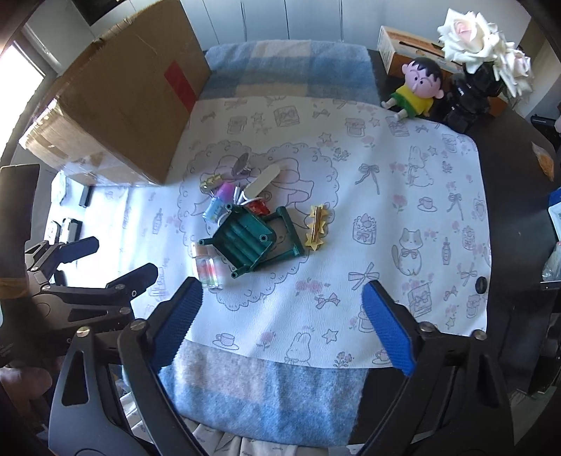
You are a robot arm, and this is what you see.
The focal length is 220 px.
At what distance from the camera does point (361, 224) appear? 26.2 cm
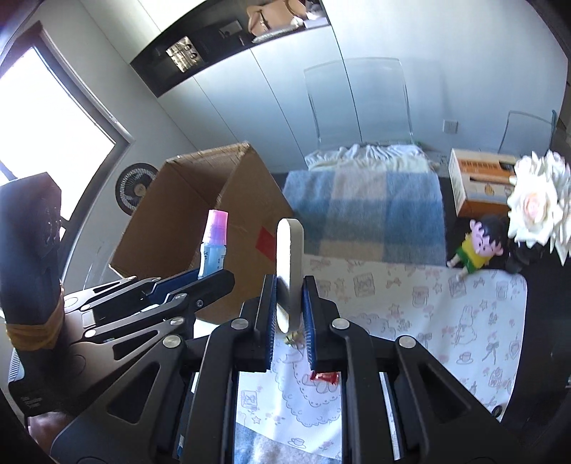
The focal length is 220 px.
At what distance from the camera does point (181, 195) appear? 52.3 cm
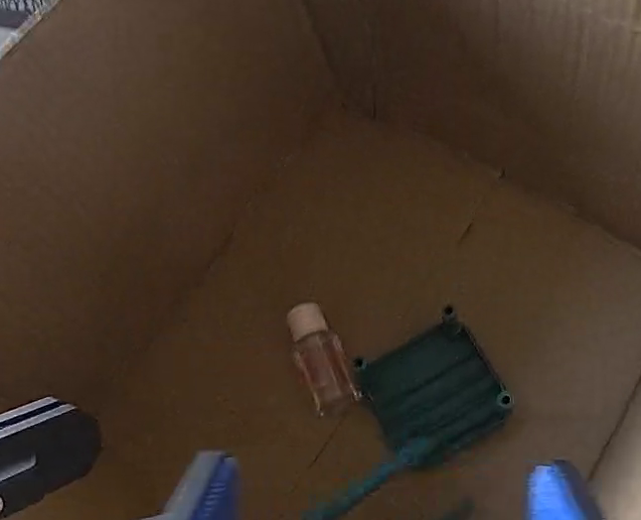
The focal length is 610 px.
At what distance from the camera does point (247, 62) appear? 33.4 cm
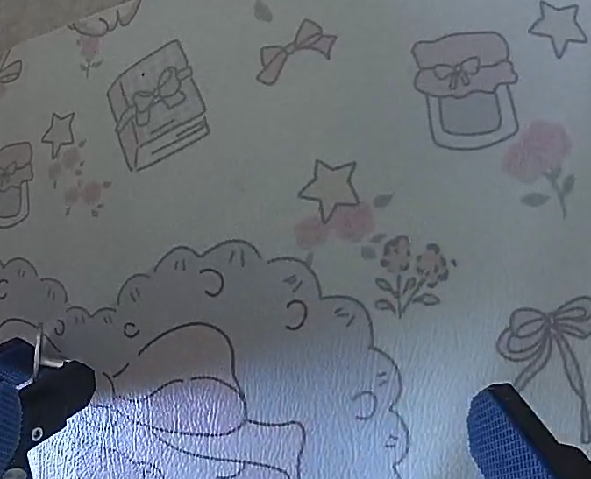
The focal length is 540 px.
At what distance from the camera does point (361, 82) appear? 16.6 cm
